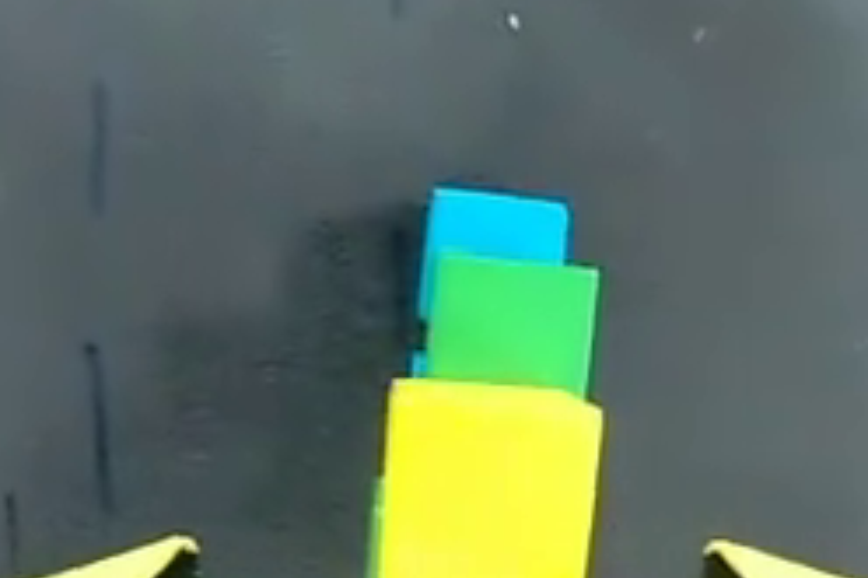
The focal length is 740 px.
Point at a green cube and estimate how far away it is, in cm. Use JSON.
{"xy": [509, 320], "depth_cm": 13.3}
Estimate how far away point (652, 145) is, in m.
0.196
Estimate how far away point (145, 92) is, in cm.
18.6
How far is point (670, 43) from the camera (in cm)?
19.7
